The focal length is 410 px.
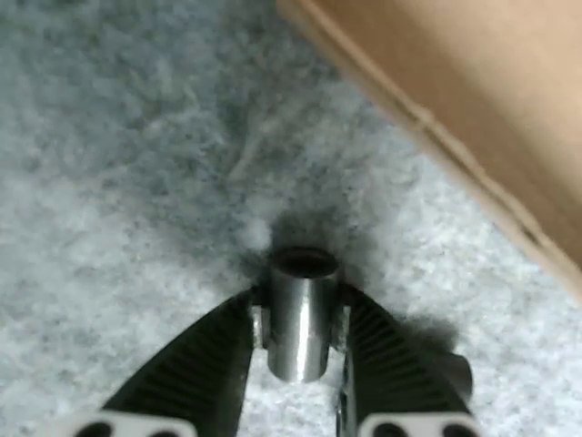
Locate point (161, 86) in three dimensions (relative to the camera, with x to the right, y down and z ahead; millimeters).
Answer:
(-32, -30, 93)

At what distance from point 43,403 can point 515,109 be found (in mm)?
160

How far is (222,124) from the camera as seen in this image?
9.6 cm

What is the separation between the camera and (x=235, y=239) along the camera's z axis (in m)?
0.11

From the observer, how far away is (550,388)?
0.418 ft

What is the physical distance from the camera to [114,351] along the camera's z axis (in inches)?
4.75

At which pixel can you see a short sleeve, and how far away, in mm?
(300, 331), 104 mm

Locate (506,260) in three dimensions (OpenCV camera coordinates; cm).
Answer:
(5.5, 1.1, 11.1)

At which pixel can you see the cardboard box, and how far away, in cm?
[473,117], 9.9 cm

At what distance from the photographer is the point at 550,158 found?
103 millimetres

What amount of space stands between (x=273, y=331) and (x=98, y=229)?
0.05 metres

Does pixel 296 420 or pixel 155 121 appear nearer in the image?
pixel 155 121

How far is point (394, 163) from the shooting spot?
3.94 inches

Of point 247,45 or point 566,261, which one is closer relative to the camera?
point 247,45

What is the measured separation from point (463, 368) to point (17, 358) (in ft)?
0.42

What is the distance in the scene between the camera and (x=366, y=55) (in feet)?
0.31

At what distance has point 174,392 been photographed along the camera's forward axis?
8.1 cm

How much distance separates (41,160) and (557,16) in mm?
124

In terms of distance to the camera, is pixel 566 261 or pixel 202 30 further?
pixel 566 261
